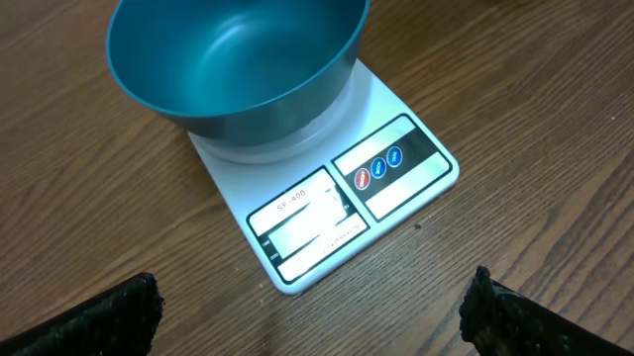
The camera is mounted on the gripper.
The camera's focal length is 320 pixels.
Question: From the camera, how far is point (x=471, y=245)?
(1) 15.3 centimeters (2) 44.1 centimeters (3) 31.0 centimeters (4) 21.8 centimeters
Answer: (4) 21.8 centimeters

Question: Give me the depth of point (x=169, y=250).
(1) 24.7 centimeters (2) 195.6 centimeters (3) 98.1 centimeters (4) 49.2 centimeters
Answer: (1) 24.7 centimeters

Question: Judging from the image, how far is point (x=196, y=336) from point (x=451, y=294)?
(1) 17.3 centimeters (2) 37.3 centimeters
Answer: (1) 17.3 centimeters

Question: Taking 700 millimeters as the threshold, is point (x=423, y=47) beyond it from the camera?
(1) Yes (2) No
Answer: (2) No

